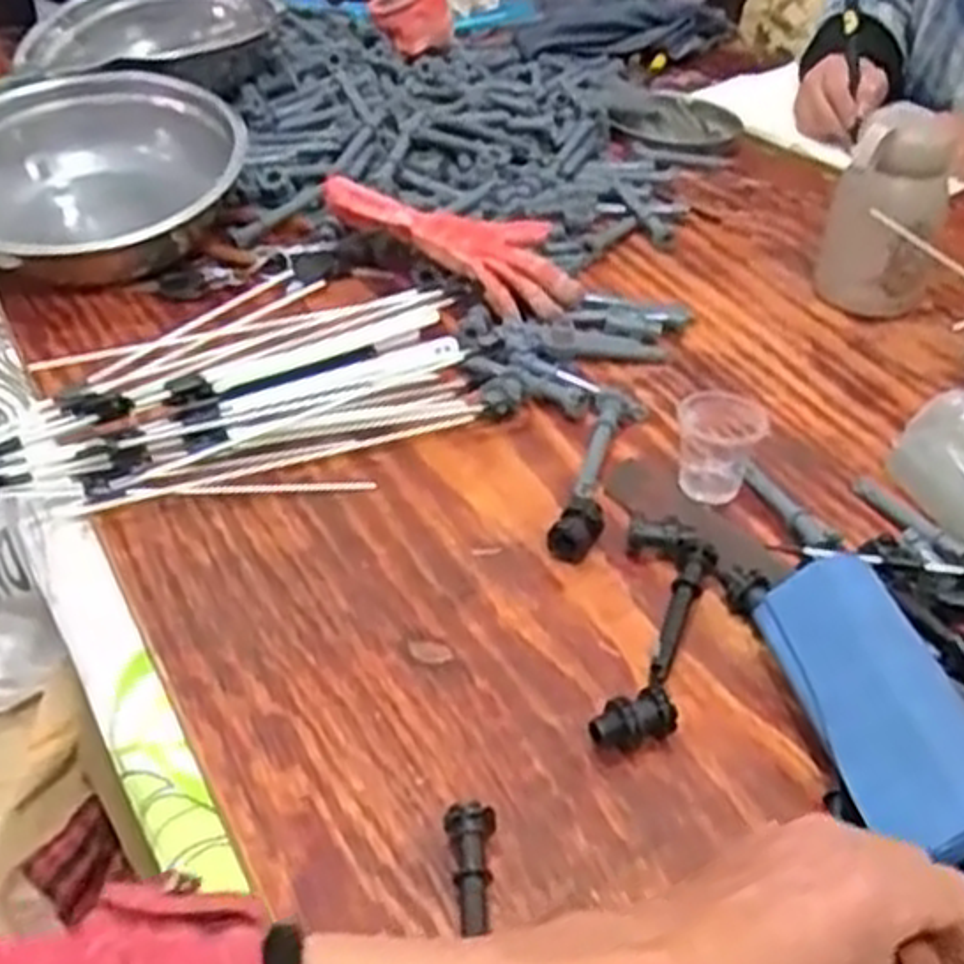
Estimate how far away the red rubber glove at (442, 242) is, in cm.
85.2
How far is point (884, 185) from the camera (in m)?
0.857
